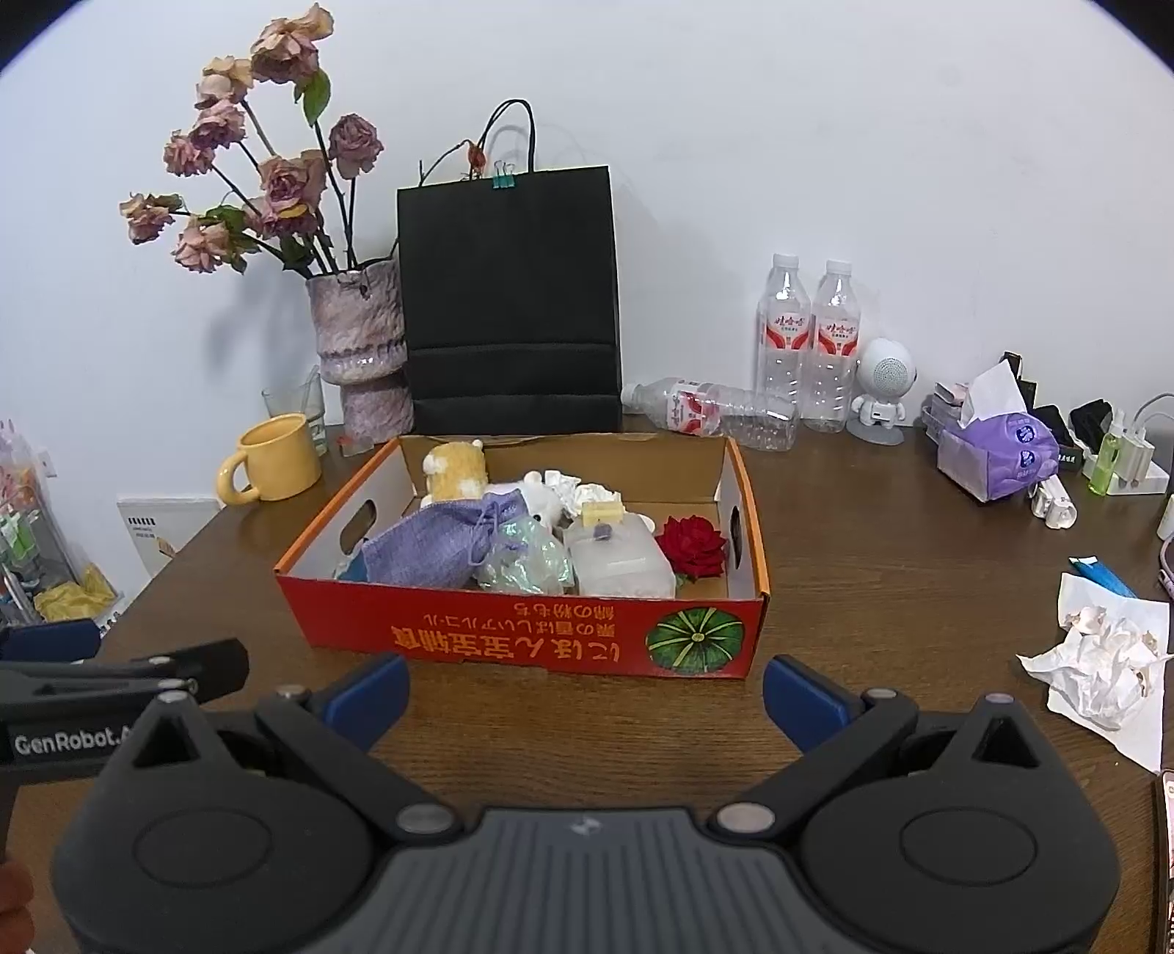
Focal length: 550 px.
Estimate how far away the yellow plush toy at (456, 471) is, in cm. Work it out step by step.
Real size ≈ 5.4 cm
Edges: (425, 475), (486, 468)
Size in the image = sqrt((486 - 425)^2 + (475 - 468)^2) = 61 px
Depth = focal length * real size / size in the image = 550 * 5.4 / 61 = 48.7 cm
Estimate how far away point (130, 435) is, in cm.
86.8
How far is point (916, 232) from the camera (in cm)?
54.0
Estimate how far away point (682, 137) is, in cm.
53.0
